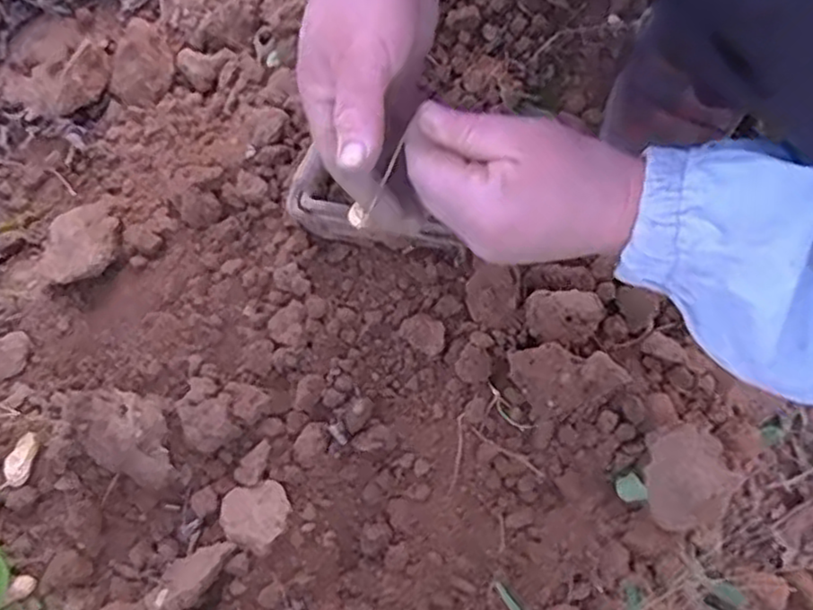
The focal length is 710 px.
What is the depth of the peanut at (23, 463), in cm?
48.1
